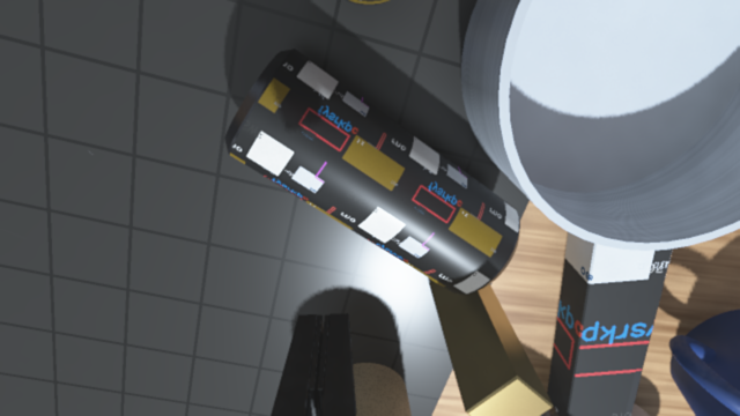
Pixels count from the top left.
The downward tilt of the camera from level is 66 degrees.
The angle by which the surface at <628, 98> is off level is 0 degrees.
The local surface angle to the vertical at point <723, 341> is 9 degrees.
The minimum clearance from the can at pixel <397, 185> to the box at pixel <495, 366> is 0.5cm.
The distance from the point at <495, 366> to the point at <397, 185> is 8.4cm.
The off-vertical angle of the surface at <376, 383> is 2 degrees.
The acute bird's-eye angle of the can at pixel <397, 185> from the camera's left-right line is 36 degrees.
